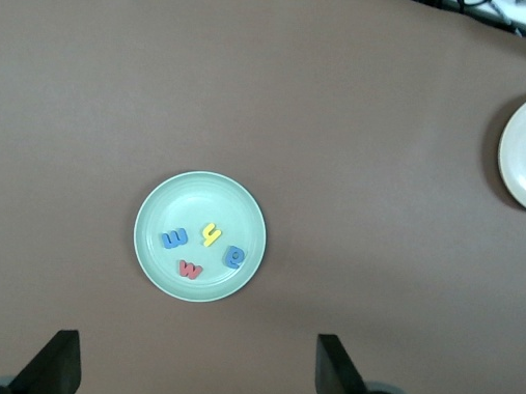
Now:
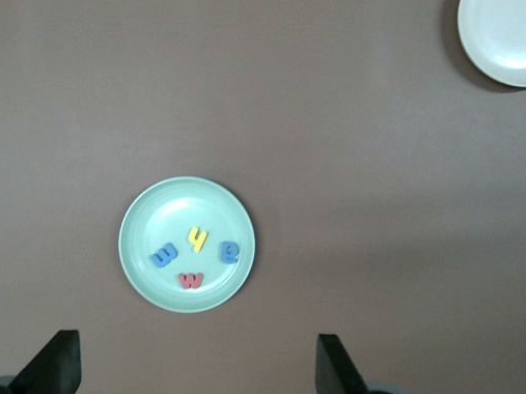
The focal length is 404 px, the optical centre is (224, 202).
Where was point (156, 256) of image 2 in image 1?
[166, 236]
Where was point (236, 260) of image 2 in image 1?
[237, 266]
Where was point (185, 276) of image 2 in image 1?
[185, 264]
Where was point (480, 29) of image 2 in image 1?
[517, 148]
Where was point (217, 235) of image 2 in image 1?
[229, 238]
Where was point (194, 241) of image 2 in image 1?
[207, 235]
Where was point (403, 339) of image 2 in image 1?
hidden
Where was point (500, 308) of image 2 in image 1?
[443, 389]
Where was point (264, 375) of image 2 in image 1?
[221, 379]
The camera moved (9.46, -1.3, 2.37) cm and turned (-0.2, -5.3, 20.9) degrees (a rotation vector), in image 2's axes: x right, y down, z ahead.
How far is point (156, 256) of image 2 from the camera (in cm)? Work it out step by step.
Same point in image 1: (166, 236)
Lens distortion: small
With the camera's turn undone = (166, 236) rotated by (0.2, 5.3, -20.9) degrees = (218, 246)
Parallax in x = 218 − 156 = 62 px
Pixels from centre = 218 − 224 = -6 px
Depth = (focal length × move right − pixels from centre × move ahead) ÷ parallax = (404 × 9.46 − (-6) × 2.37) ÷ 62 = (3821.84 − (-14.22)) ÷ 62 = 3836.06 ÷ 62 = 61.9 cm
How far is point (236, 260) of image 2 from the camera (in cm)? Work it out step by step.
Same point in image 1: (237, 266)
Lens distortion: small
With the camera's turn undone = (237, 266) rotated by (0.2, 5.3, -20.9) degrees = (296, 249)
Parallax in x = 296 − 236 = 60 px
Pixels from centre = 296 − 224 = 72 px
Depth = (focal length × move right − pixels from centre × move ahead) ÷ parallax = (404 × 9.46 − 72 × 2.37) ÷ 60 = (3821.84 − 170.64) ÷ 60 = 3651.2 ÷ 60 = 60.9 cm
